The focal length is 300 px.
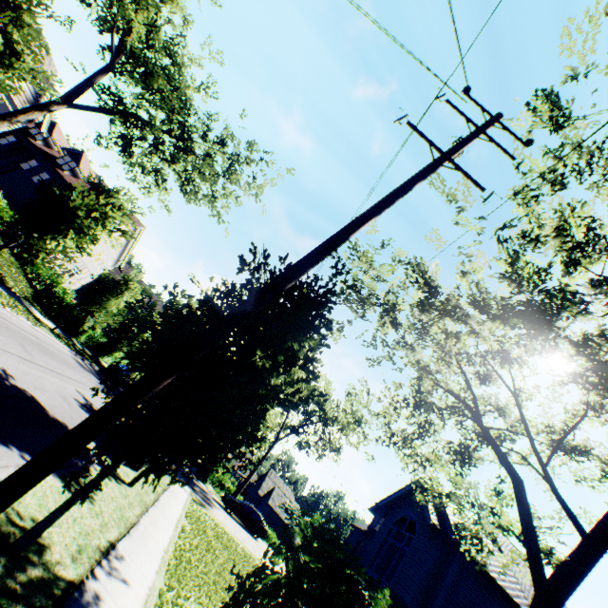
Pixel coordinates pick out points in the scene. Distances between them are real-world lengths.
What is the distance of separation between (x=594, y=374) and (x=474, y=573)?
12.3 meters

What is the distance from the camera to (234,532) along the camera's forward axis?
20.6m

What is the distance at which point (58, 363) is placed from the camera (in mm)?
14922

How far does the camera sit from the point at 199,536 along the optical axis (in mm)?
13805

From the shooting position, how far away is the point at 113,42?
55.5 feet

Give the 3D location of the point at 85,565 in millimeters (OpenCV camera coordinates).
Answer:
(-3784, 4523, 5254)

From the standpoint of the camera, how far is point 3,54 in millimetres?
8078

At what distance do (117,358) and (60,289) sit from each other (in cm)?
1202

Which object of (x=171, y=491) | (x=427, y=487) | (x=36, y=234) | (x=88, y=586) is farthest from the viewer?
(x=171, y=491)

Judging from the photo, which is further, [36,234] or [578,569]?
[36,234]

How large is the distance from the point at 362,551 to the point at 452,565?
1726cm

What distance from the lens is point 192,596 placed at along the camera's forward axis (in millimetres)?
8383

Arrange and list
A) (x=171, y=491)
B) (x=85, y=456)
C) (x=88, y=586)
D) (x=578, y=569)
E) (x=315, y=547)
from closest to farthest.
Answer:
(x=85, y=456) < (x=315, y=547) < (x=88, y=586) < (x=578, y=569) < (x=171, y=491)

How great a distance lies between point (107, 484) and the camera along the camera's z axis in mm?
8789

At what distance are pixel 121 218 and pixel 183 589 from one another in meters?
14.6

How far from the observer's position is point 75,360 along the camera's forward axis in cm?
1956

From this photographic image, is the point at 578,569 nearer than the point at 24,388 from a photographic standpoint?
Yes

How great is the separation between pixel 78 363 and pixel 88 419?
21.3 metres

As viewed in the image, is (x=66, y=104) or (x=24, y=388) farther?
(x=66, y=104)

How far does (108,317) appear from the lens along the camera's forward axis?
2034 centimetres

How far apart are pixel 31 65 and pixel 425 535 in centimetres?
2317

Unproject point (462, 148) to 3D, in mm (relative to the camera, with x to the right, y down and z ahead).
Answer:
(3307, -3247, 6355)

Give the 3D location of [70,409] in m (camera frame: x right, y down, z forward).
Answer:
(-8.64, 3.93, 11.27)
